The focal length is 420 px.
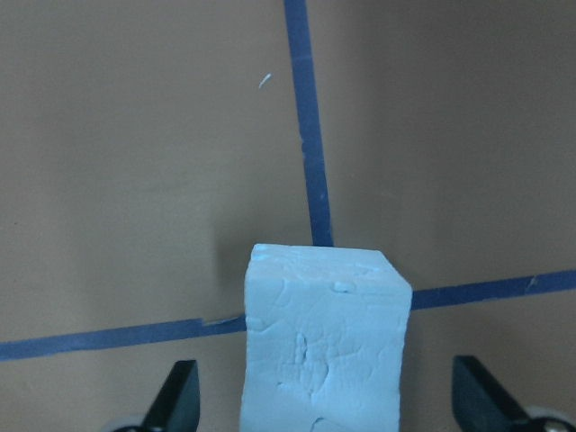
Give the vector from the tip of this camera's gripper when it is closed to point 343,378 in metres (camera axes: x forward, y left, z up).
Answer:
(0.007, -0.009, -0.007)

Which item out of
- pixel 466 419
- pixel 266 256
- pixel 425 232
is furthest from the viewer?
pixel 425 232

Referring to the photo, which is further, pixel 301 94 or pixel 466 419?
pixel 301 94

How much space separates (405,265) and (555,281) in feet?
0.26

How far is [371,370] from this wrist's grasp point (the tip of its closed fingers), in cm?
2.2

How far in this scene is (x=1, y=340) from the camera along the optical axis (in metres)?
0.22

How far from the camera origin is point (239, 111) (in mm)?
203

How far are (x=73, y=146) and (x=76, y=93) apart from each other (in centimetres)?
2.6

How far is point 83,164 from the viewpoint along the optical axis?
8.19 inches

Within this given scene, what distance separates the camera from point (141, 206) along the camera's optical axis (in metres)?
0.21

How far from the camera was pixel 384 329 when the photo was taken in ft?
0.54

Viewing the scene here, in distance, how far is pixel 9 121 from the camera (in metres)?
0.20

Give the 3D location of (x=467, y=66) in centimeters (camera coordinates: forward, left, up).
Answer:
(20.0, -8.4, 7.2)

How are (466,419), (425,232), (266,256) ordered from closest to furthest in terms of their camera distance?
(466,419) < (266,256) < (425,232)

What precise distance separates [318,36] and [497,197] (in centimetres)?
11.9

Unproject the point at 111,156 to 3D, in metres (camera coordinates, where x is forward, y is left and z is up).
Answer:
(0.207, 0.090, 0.029)

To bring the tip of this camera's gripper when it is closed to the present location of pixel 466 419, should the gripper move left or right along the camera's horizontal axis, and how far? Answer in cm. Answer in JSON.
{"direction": "right", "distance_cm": 4.5}

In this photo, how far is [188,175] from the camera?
208mm

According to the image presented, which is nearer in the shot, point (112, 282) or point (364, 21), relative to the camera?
point (364, 21)

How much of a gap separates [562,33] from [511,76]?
31mm

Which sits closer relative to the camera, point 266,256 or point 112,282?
point 266,256

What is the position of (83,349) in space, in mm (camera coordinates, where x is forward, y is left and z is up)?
(218, 110, -71)

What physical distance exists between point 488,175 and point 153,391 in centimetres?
21.0

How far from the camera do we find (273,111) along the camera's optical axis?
0.20 metres

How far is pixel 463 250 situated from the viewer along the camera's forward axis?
213mm

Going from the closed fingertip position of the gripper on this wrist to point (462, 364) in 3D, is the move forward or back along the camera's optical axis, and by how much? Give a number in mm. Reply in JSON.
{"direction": "back", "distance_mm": 22}

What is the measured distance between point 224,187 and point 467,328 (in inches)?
5.79
